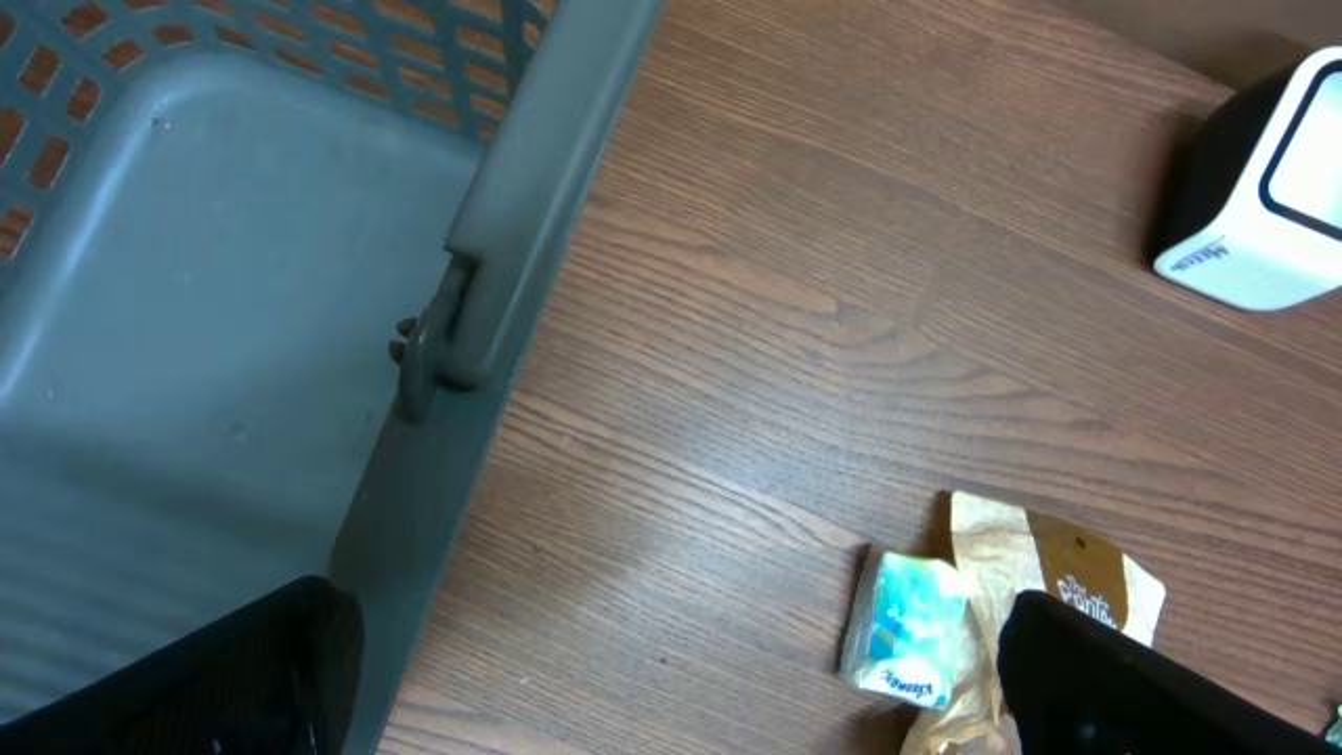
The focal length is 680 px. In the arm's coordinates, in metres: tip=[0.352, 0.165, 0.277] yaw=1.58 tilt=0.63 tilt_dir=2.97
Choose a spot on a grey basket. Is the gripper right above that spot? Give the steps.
Grey basket: pixel (258, 145)
Spot straight below the gripper: (605, 522)
Offset right in the image ~ -0.184 m
Offset up in the image ~ 0.192 m
Image right, in the arm's axes = (cos(yaw), sin(yaw)) = (cos(1.58), sin(1.58)) = (-0.009, 1.000)
Image up, in the arm's axes = (-sin(yaw), cos(yaw)) = (-1.000, -0.009)
Move = offset right * image right + offset up * image up = -0.184 * (-0.009, 1.000) + 0.192 * (-1.000, -0.009) = (-0.190, -0.186) m
New position = tip + move = (0.352, 0.165) + (-0.190, -0.186) = (0.162, -0.021) m
Distance to move = sqrt((-0.190)**2 + (-0.186)**2) = 0.266 m
Lined up (within 0.02 m)? 0.266 >= 0.02, so no
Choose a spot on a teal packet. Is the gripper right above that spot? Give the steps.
Teal packet: pixel (906, 619)
Spot straight below the gripper: (605, 522)
Offset right in the image ~ 0.155 m
Offset up in the image ~ -0.047 m
Image right, in the arm's axes = (cos(yaw), sin(yaw)) = (cos(1.58), sin(1.58)) = (-0.009, 1.000)
Image up, in the arm's axes = (-sin(yaw), cos(yaw)) = (-1.000, -0.009)
Move = offset right * image right + offset up * image up = 0.155 * (-0.009, 1.000) + (-0.047) * (-1.000, -0.009) = (0.046, 0.155) m
New position = tip + move = (0.352, 0.165) + (0.046, 0.155) = (0.398, 0.320) m
Distance to move = sqrt(0.046**2 + 0.155**2) = 0.162 m
Lined up (within 0.02 m)? 0.162 >= 0.02, so no
